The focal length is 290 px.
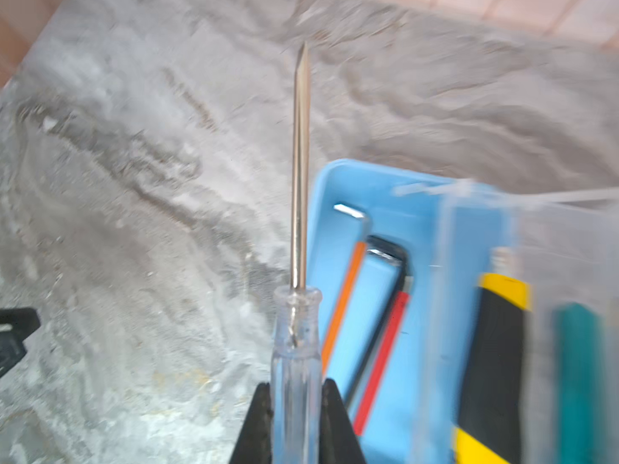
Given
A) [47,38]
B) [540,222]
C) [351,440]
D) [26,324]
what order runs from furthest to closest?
[47,38]
[540,222]
[26,324]
[351,440]

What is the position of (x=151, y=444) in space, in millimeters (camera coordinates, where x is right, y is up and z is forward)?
(-153, -193, 260)

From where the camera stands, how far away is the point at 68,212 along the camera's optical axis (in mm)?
323

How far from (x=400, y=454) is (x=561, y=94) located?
39.7 cm

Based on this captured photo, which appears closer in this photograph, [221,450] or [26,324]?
[26,324]

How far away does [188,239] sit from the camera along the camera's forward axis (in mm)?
311

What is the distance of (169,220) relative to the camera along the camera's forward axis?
1.041 ft

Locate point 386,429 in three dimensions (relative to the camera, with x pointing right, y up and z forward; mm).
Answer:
(68, -167, 259)

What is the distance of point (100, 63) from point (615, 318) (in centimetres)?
65.1

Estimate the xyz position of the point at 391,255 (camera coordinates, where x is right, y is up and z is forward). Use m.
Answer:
(0.082, -0.023, 0.295)

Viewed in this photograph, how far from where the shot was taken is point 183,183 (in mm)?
329

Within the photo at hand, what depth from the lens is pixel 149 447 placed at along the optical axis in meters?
0.26

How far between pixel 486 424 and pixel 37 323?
31.0 cm

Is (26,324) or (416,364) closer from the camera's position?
(26,324)

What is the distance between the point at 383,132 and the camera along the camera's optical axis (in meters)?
0.34

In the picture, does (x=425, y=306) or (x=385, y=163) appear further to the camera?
(x=385, y=163)

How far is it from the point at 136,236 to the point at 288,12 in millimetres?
339

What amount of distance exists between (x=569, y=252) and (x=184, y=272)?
393mm

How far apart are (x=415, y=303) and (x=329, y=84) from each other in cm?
25.9

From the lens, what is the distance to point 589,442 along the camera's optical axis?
0.24 m

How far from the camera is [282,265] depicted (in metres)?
0.30

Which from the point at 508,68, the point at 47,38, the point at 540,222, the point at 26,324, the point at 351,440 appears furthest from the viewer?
the point at 47,38

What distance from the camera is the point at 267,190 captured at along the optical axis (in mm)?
324
